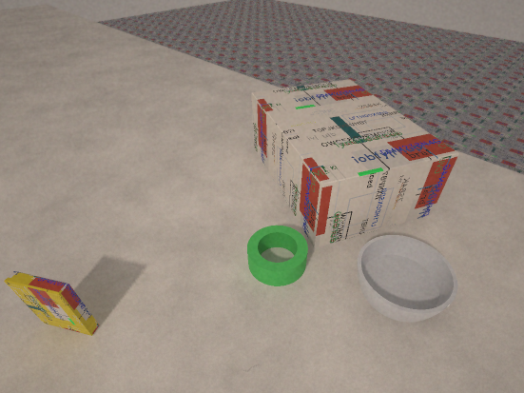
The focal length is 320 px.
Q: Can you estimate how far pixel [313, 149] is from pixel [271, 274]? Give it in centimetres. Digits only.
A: 11
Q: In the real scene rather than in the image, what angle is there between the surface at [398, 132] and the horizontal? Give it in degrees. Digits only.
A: 0
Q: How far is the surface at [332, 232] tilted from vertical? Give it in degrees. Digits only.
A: 0
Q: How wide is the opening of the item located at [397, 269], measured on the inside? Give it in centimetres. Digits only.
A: 7
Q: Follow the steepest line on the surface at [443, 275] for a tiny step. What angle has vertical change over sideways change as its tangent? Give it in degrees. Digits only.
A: 77
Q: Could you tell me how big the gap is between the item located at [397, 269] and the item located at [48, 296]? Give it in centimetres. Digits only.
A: 19
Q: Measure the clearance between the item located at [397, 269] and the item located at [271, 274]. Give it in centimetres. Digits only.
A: 4
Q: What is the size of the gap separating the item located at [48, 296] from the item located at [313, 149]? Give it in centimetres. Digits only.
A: 17
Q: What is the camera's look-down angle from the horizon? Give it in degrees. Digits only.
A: 40
